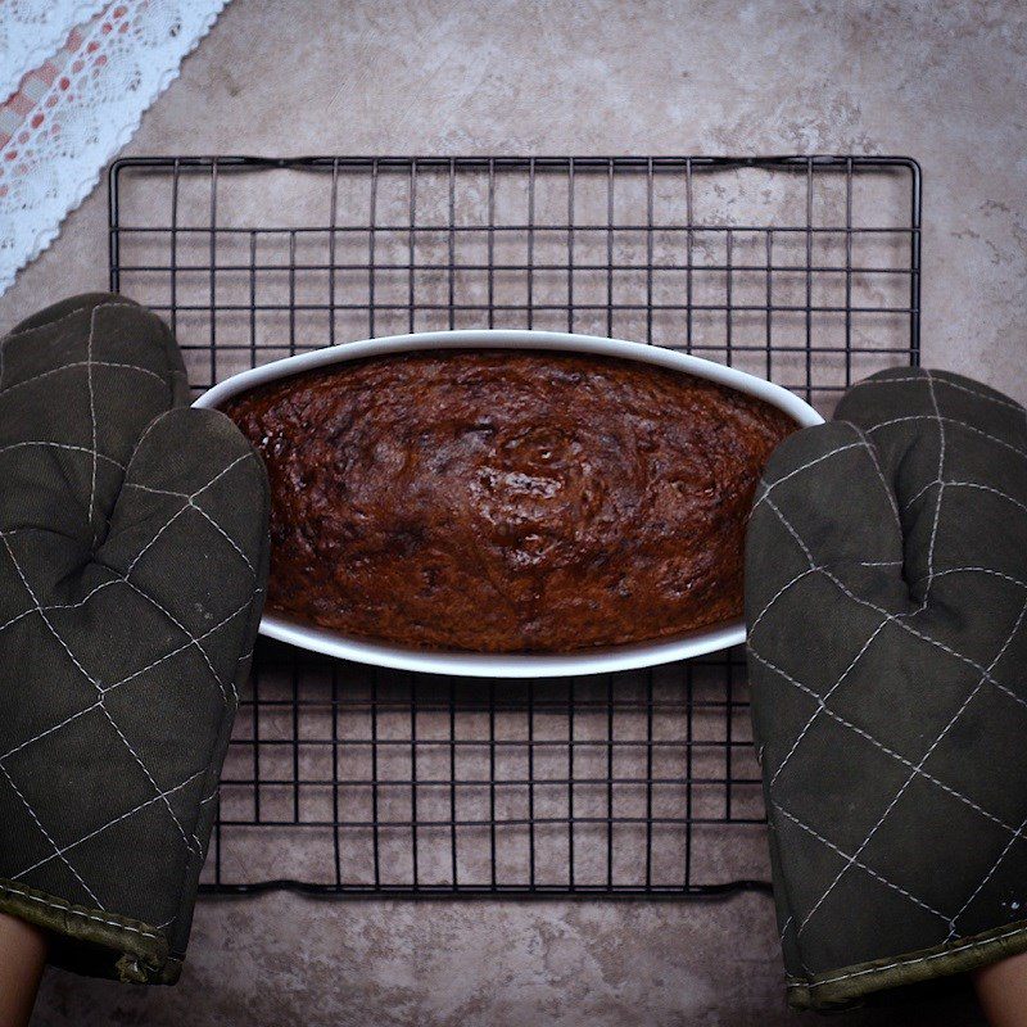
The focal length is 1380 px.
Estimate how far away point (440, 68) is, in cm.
67.6
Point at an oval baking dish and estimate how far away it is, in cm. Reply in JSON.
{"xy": [507, 659], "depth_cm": 62.3}
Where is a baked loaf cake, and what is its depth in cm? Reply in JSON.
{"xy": [507, 497], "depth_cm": 60.1}
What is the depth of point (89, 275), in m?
0.688
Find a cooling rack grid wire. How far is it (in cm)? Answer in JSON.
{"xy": [552, 271], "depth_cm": 67.7}
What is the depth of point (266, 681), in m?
0.681
